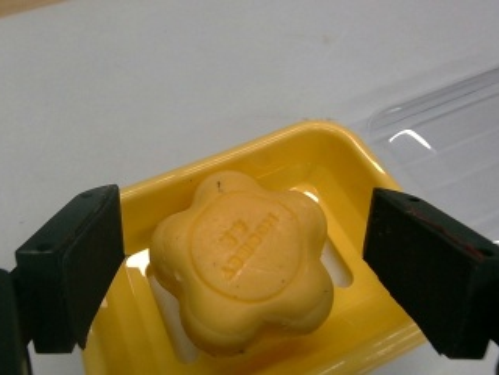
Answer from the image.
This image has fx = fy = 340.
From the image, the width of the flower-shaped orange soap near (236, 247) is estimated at 5.9 cm.
